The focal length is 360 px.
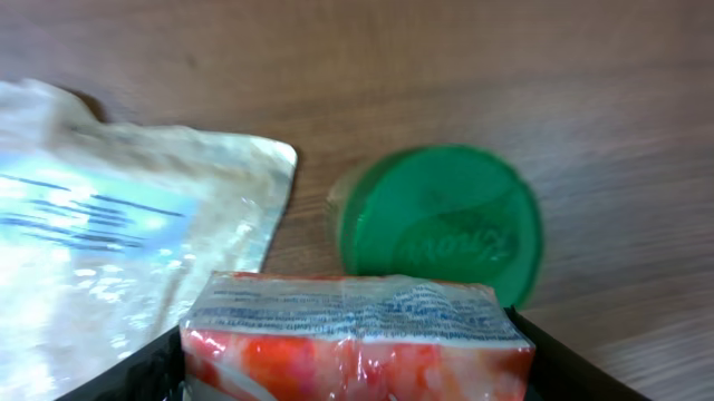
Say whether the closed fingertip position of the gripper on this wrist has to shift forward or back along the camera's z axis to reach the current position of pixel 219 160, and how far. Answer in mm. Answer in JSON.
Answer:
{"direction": "forward", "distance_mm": 78}

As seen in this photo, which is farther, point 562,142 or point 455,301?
point 562,142

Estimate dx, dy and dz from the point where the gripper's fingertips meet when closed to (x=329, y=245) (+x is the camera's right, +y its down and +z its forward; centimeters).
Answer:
(-1.4, -1.0, 10.1)

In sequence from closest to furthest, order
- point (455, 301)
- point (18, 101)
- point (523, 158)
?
point (455, 301)
point (18, 101)
point (523, 158)

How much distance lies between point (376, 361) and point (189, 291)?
5.33 inches

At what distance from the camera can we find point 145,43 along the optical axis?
0.174 metres

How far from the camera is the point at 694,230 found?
24.4 cm

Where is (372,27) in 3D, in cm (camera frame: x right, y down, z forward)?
(0.8, -9.4, 19.4)

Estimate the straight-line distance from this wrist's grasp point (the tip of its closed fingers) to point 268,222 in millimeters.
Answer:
104

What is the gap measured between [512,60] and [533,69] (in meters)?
0.015

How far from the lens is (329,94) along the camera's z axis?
0.192 metres

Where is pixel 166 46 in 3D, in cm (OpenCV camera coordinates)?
(-9.4, -7.6, 17.6)

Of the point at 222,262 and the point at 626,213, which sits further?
the point at 626,213

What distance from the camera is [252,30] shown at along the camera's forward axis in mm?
183

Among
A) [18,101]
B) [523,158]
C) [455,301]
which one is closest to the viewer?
[455,301]

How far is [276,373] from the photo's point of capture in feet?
0.225

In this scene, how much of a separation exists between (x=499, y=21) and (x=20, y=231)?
0.826 feet

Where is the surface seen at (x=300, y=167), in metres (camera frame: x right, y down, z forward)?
(-0.030, -0.018, 0.191)

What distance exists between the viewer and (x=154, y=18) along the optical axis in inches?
6.84

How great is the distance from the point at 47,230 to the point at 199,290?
2.57 inches

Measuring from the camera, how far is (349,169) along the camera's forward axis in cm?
19.6

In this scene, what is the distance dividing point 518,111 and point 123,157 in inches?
8.15

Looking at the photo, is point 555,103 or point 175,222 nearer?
point 175,222

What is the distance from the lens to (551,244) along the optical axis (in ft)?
0.731

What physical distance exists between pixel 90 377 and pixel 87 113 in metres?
0.119

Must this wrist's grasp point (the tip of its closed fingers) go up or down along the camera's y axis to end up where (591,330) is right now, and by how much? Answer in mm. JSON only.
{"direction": "down", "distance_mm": 50}

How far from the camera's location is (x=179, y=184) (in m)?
0.160
